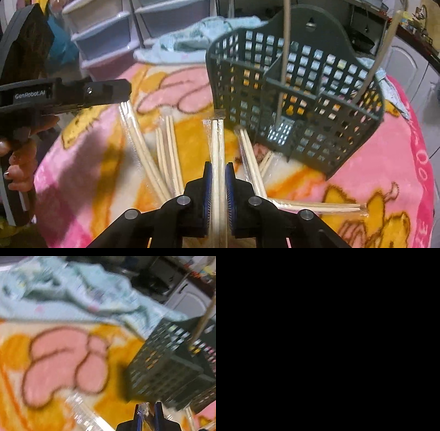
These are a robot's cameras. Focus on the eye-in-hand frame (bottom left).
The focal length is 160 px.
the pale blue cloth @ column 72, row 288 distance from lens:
344 mm
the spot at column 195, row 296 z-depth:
1267 mm
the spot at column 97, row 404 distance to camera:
214 mm
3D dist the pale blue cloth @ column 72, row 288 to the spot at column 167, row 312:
397 mm
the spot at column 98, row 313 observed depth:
353 mm
